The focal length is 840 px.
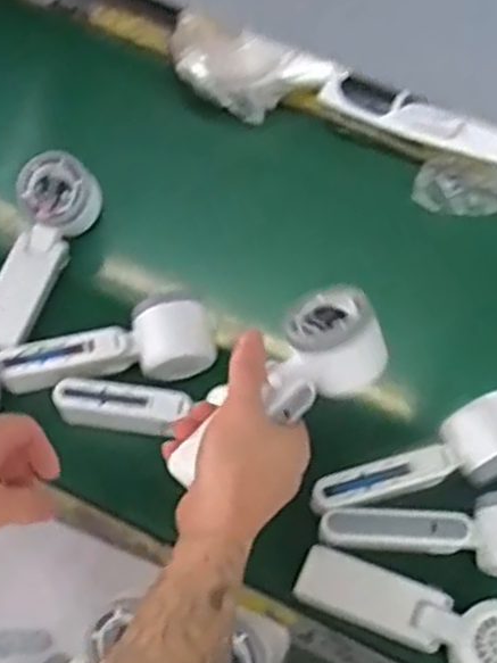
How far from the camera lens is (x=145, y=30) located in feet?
2.598

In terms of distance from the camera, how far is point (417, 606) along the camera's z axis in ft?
1.892

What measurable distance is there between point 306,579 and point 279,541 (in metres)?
0.037

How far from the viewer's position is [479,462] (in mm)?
607

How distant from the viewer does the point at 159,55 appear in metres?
0.783

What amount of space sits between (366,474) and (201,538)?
18.9 cm

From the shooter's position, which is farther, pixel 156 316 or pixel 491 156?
pixel 491 156

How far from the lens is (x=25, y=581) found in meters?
0.590

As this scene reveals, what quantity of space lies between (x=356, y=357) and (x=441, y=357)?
42.2 cm

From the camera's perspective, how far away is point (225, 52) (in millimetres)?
730

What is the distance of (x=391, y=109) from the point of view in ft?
2.450

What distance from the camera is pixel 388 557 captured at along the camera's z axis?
2.028 ft

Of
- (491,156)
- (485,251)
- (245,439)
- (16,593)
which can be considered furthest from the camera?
(485,251)

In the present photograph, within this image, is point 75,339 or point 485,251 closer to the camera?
point 75,339

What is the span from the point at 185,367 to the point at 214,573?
0.233 metres

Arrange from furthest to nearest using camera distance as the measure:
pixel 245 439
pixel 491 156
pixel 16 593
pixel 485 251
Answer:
pixel 485 251, pixel 491 156, pixel 16 593, pixel 245 439

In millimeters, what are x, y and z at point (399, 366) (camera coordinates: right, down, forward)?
(168, 41, 959)

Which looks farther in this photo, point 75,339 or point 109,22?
point 109,22

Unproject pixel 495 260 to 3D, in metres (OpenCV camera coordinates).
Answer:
(0.249, -0.069, 0.892)

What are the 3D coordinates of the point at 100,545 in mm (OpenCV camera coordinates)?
(-108, 156, 596)

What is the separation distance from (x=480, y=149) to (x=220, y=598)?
0.462 m

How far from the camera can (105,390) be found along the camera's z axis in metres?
0.616

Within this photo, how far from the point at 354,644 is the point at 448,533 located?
0.103 metres
